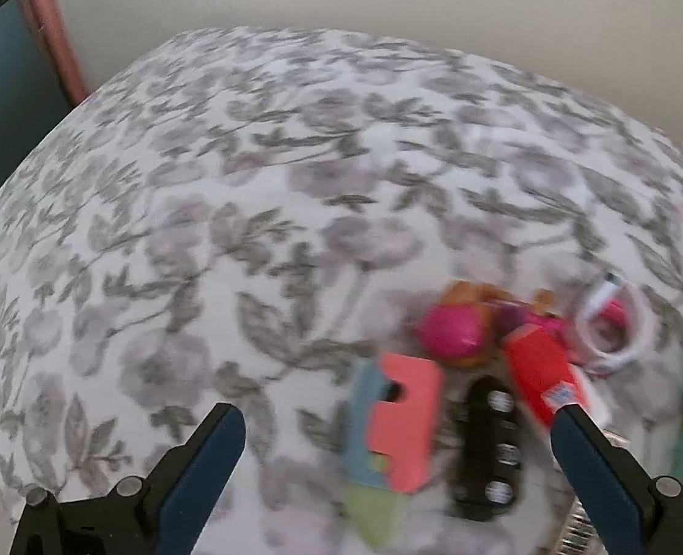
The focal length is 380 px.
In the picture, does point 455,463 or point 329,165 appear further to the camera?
point 329,165

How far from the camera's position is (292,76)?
40.2 cm

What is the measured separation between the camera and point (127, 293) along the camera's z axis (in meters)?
0.26

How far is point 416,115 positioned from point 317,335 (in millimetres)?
232

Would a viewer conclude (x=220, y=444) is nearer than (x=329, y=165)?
Yes

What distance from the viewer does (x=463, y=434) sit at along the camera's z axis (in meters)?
0.17

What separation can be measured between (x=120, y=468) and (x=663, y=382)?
0.36 m

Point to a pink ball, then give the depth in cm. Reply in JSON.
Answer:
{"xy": [449, 330], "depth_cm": 18.1}

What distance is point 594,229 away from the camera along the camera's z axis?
23.8 centimetres

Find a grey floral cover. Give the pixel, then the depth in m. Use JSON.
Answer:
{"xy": [274, 186], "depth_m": 0.286}

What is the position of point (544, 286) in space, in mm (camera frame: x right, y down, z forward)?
(132, 5, 220)

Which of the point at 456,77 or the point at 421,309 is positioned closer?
the point at 421,309

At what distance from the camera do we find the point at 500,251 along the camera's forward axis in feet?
0.78

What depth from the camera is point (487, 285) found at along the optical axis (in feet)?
0.72

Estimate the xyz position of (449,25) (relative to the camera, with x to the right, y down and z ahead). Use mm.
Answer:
(129, -340, 403)

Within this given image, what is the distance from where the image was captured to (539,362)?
15.2cm

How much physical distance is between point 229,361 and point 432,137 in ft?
0.80

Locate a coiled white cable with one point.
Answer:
(617, 327)

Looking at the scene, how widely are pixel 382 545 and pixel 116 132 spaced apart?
1.710 feet

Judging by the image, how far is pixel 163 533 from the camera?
5.8cm
